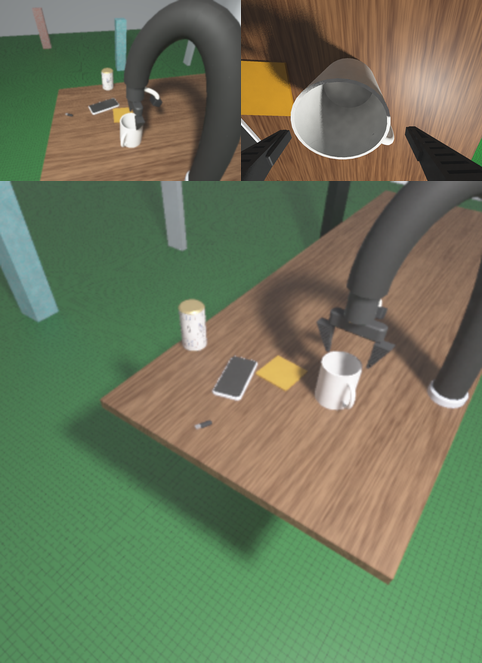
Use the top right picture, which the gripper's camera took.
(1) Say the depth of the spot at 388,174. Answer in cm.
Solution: The spot at 388,174 sits about 30.2 centimetres away.
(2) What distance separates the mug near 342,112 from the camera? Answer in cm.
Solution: Maybe 20.1 centimetres.
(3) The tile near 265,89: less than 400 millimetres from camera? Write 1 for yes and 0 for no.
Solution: 1
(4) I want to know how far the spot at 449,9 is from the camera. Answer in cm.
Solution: Looks like 16.6 centimetres.
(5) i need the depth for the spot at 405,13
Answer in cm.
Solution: I'd estimate 16.6 centimetres.
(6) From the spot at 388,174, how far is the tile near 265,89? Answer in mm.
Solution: Roughly 325 millimetres.
